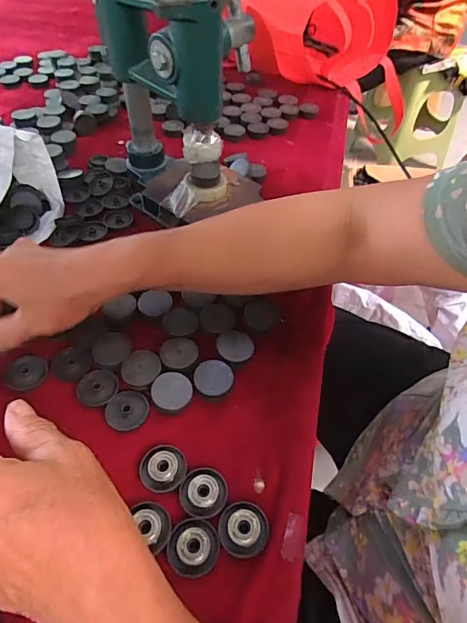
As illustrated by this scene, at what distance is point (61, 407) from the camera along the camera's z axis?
32.9 cm

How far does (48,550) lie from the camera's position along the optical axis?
179 millimetres

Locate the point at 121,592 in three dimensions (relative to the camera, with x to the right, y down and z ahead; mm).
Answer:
(-50, 126, 181)

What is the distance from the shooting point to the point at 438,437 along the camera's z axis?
29.3cm

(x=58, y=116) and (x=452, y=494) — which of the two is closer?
(x=452, y=494)

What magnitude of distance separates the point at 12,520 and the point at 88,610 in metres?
0.052

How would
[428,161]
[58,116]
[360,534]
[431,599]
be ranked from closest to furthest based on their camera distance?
[431,599], [360,534], [58,116], [428,161]

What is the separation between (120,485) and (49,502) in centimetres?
10.9

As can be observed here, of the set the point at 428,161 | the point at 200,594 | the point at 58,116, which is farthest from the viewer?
the point at 428,161

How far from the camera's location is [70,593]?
7.00 inches

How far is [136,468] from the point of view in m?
0.299

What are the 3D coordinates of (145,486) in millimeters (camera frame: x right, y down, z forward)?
(-64, 126, 290)

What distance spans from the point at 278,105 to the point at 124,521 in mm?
656

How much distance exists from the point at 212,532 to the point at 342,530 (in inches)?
6.90

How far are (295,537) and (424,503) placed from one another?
0.093 metres

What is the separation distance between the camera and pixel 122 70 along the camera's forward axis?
0.433 m

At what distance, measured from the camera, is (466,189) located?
256mm

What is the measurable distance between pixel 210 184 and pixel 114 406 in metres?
0.262

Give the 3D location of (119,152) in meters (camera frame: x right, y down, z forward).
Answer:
(-0.167, -0.231, 0.586)

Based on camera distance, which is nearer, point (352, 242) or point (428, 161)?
point (352, 242)

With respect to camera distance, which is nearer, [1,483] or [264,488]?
[1,483]

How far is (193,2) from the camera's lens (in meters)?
0.317

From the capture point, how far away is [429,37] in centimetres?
133.3
